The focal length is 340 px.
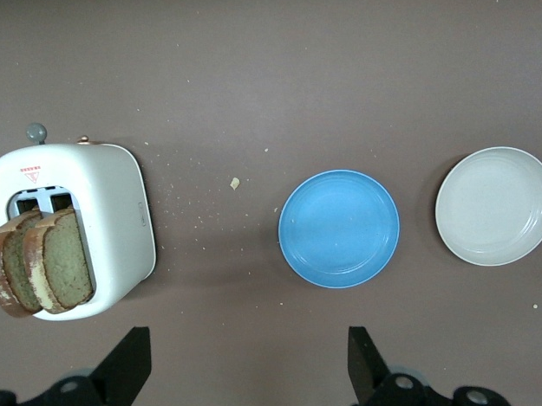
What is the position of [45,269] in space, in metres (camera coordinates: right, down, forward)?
(-0.233, 0.069, 0.344)

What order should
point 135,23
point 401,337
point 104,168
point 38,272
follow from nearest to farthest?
point 38,272
point 104,168
point 135,23
point 401,337

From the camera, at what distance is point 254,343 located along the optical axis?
23.55 inches

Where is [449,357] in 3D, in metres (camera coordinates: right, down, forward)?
(0.326, 0.282, 0.604)

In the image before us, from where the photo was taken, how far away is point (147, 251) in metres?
0.528

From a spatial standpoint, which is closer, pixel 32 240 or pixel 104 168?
pixel 32 240

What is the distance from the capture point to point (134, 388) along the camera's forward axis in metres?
0.132

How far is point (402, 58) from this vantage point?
0.535 meters

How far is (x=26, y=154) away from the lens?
39.4 cm

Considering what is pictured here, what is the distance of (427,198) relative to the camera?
56.5cm

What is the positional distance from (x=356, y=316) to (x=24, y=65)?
0.689 meters

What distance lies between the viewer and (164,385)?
0.608 metres

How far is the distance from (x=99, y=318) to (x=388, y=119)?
0.605 meters

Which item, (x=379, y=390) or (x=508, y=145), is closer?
(x=379, y=390)

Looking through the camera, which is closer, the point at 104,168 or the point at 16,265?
the point at 16,265

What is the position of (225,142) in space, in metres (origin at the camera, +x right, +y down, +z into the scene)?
(-0.074, -0.099, 0.551)

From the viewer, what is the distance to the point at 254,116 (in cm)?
54.5

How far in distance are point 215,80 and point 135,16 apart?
157 mm

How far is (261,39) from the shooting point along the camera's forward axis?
0.529m

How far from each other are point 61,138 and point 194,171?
0.224 metres

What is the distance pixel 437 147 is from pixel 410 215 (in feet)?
0.398

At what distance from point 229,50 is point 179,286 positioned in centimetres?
40.2

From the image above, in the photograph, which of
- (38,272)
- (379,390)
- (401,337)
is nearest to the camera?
(379,390)
